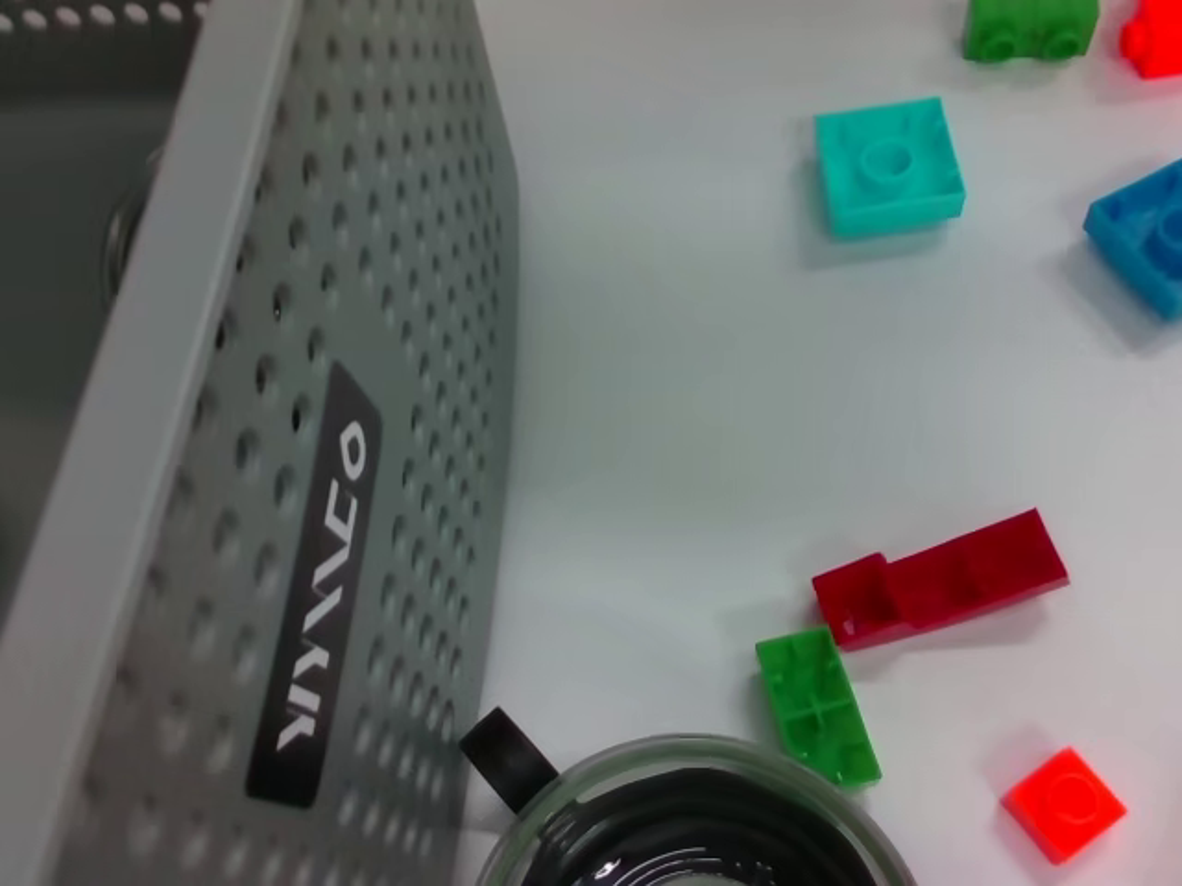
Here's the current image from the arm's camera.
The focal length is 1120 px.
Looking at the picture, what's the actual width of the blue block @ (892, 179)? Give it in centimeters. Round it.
3 cm
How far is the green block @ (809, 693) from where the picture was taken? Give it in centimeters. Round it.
23 cm
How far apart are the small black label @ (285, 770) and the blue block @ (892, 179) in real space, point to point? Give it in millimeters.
206 mm
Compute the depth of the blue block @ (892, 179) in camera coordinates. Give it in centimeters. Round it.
28 cm
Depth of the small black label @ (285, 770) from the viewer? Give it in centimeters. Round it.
14 cm
